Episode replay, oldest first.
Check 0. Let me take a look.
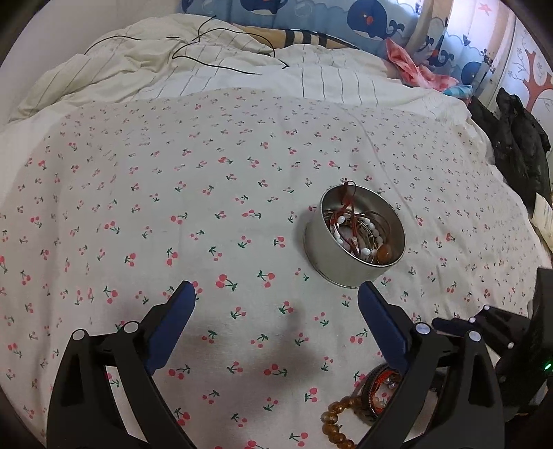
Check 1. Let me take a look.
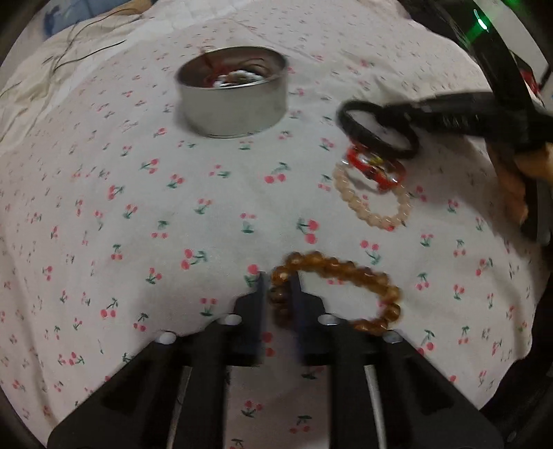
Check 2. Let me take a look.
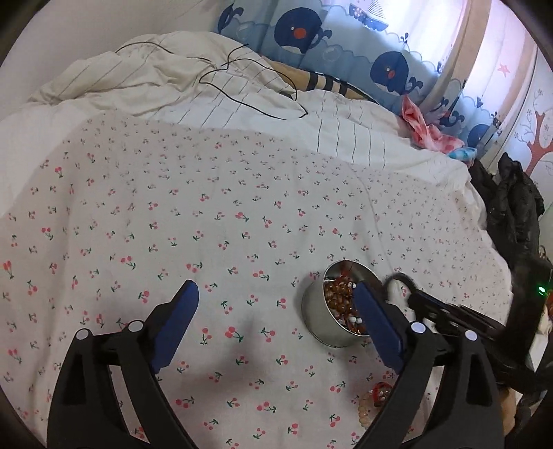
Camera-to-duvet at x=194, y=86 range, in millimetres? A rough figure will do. About 511 mm from the camera.
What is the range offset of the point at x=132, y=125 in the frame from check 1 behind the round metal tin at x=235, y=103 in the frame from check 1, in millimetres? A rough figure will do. Approximately 31 mm.
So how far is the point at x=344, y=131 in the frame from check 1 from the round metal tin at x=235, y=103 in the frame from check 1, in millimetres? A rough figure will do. Close to 91 mm.
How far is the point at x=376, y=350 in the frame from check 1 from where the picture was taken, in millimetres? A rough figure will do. It's 62 mm away.
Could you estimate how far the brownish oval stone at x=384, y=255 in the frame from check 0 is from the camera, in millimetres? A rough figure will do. It's 188 mm away.
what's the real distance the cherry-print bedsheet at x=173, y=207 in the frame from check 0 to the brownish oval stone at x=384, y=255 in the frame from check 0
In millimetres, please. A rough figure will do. Somewhere around 222 mm.
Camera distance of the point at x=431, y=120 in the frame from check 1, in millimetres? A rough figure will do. Estimated at 107 mm.
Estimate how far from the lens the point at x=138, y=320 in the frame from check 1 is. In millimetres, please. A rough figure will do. Roughly 109 mm from the viewpoint.
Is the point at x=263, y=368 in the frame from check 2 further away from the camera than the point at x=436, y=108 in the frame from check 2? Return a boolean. False
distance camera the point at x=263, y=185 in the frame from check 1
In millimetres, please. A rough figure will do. Estimated at 139 mm.
